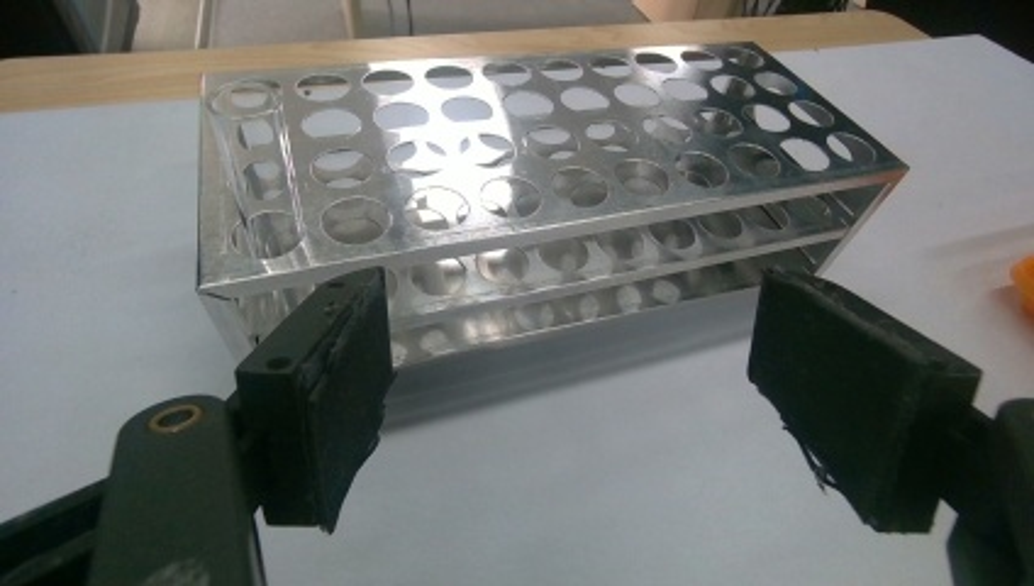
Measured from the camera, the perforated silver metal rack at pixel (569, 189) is 0.171 metres away.
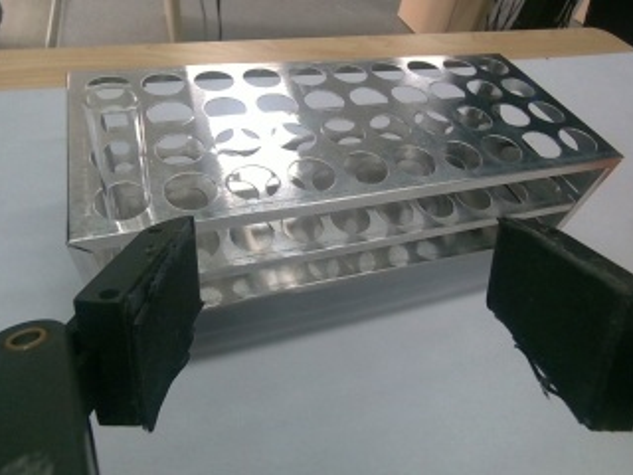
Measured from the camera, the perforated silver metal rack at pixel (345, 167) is 0.175 metres away.
